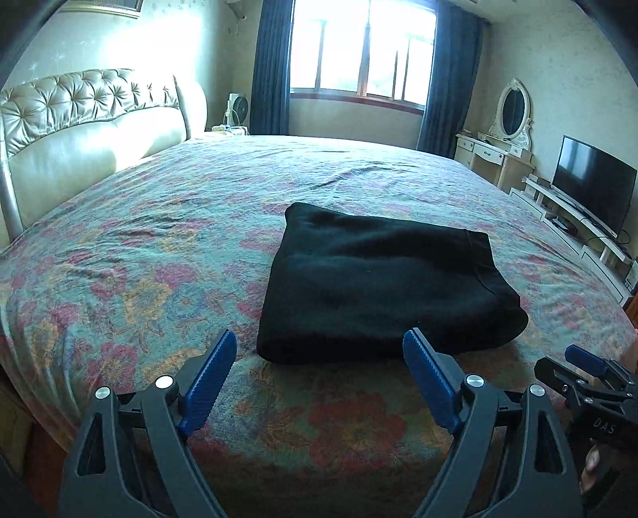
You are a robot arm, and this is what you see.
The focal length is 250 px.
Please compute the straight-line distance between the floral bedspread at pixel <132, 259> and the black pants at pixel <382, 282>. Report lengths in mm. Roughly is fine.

369 mm.

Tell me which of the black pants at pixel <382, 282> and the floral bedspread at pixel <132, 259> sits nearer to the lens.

The black pants.

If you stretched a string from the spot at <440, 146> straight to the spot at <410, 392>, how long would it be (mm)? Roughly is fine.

3303 mm.

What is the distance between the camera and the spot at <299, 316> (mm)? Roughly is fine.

207 mm.

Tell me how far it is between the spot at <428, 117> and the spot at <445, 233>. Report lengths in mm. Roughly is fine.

3071 mm.

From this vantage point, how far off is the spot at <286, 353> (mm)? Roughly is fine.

192 mm.

